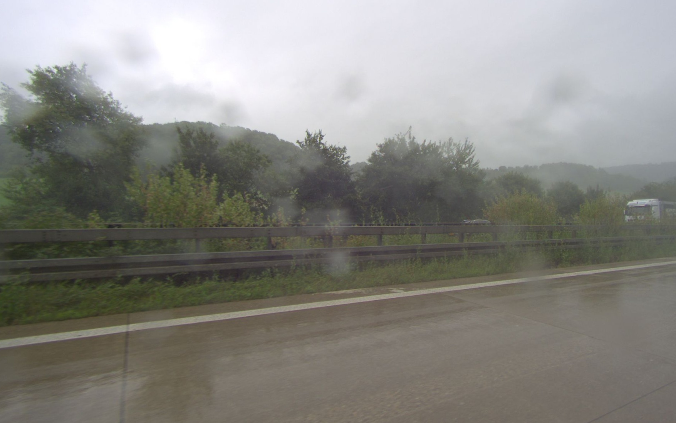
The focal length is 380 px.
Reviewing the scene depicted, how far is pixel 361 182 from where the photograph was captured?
4057 cm

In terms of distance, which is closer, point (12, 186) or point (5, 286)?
point (5, 286)

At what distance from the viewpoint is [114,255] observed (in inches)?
233

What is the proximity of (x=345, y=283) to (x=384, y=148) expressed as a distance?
3369 cm

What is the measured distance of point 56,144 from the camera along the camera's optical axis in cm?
2788

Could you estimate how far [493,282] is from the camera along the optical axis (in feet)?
26.5

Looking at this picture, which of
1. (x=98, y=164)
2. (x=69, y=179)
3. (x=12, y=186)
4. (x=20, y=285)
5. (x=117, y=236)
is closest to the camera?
(x=20, y=285)

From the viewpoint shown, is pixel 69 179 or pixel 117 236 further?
pixel 69 179

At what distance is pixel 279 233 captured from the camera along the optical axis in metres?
7.40

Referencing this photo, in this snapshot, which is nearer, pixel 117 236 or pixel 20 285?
pixel 20 285

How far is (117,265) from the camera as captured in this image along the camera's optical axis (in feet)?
19.4

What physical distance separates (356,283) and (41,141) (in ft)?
96.8

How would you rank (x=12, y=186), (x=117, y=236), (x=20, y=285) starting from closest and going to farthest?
(x=20, y=285), (x=117, y=236), (x=12, y=186)

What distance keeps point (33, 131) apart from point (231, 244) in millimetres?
27510

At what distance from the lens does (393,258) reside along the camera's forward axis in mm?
8543

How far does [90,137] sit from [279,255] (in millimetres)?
26053

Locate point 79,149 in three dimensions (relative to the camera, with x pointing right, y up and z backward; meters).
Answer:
(-17.29, 3.99, -25.57)

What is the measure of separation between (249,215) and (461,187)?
36931 millimetres

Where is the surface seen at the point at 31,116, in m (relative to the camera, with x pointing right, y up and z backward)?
(-19.68, 5.85, -24.62)

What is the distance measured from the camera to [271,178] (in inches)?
1232

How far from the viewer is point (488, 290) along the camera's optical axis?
376 inches

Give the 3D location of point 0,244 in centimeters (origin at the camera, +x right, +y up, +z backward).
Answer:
(-475, -45, -542)

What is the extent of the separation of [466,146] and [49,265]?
4639 centimetres
